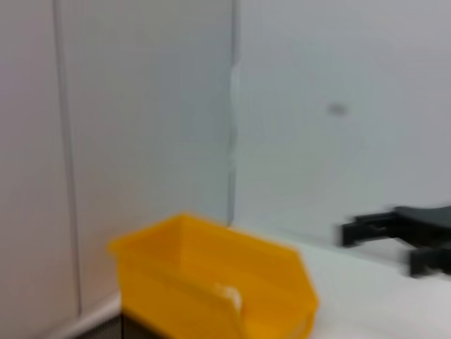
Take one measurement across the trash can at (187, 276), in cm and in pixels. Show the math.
Actual size ≈ 22.8 cm
Edge pixels: (118, 276), (308, 276)
Size in the image = 308 − 118 = 190 px
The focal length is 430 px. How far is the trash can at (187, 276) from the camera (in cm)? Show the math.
Distance = focal length × actual size / size in the image = 430 × 22.8 / 190 = 51.6 cm
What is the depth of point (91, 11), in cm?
51.4
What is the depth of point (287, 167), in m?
0.832
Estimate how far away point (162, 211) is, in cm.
69.4
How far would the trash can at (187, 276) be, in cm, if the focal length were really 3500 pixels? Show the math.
Distance = focal length × actual size / size in the image = 3500 × 22.8 / 190 = 420.0 cm
